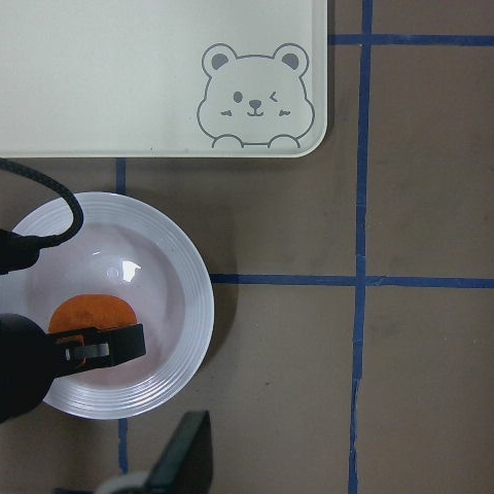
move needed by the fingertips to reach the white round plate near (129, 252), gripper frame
20.4 centimeters to the left, then 2.0 centimeters up, then 31.9 centimeters forward.
